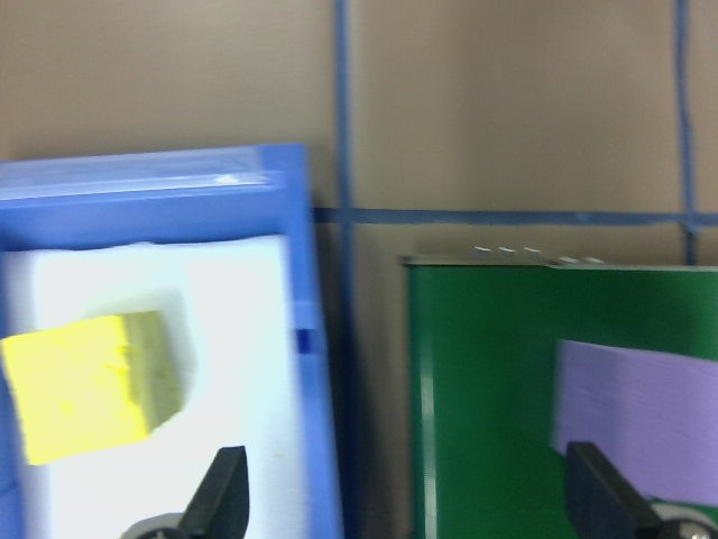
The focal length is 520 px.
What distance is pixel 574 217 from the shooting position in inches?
13.63

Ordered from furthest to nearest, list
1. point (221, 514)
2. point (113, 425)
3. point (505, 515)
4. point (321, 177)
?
point (321, 177) > point (505, 515) > point (113, 425) > point (221, 514)

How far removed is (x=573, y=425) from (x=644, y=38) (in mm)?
264

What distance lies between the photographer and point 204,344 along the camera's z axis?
0.304 metres

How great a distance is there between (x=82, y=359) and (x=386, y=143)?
217mm

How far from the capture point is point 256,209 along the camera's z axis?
11.27 inches

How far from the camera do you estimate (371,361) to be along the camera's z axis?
0.332 meters

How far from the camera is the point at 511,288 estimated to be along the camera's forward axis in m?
0.282

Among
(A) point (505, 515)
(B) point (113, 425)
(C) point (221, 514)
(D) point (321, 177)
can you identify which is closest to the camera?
(C) point (221, 514)

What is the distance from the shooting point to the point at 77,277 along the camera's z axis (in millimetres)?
301

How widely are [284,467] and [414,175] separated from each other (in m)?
0.199

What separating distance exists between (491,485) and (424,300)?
0.103 m

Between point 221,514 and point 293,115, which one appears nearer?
point 221,514

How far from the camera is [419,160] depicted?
0.343 meters

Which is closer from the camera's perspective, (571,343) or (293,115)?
(571,343)

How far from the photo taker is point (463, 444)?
274 millimetres

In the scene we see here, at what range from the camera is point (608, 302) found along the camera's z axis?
0.284 m

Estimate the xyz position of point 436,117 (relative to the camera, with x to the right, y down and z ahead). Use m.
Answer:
(0.049, -0.101, 0.344)

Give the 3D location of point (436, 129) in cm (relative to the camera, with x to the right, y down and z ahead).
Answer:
(4.9, -9.3, 34.4)

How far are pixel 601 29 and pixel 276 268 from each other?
27.0 centimetres

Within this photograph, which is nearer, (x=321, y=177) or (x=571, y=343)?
(x=571, y=343)

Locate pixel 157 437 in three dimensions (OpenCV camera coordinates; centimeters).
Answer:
(-11.8, 9.6, 29.8)

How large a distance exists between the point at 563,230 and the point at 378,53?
0.170m
